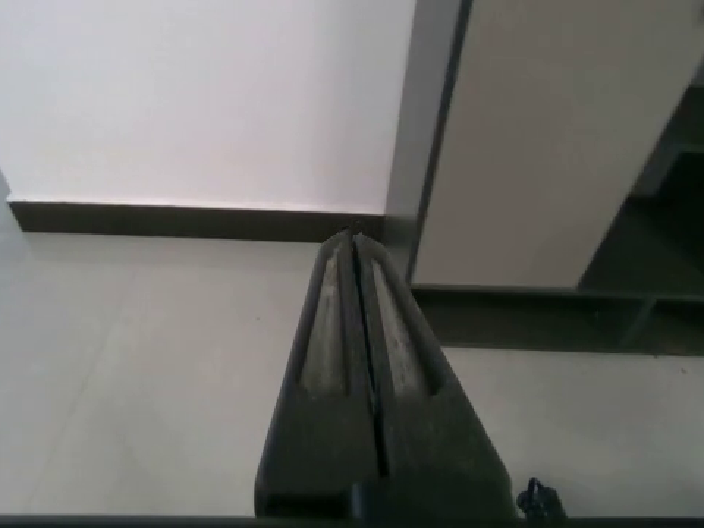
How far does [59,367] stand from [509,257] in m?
0.599

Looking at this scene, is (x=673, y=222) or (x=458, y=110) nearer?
(x=458, y=110)

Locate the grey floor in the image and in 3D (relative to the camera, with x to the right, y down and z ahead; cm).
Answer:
[66,383], at (-37.7, 15.8, 59.8)

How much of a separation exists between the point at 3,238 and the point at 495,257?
0.813m

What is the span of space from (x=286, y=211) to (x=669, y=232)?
57.2 centimetres

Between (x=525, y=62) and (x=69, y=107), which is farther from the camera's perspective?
(x=69, y=107)

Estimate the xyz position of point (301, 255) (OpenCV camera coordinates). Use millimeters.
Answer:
(-87, -13, 809)

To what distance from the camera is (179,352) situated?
647mm

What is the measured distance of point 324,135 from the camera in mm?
718

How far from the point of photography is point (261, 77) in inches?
25.66

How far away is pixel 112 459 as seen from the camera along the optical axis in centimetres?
53.2

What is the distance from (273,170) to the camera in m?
0.758

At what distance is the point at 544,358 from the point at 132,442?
55.7cm

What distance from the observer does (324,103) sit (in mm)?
681

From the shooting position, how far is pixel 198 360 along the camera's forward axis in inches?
25.16

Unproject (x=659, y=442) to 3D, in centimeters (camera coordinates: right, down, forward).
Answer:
(37.9, 22.1, 61.4)

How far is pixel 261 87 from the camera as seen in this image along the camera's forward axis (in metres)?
0.663
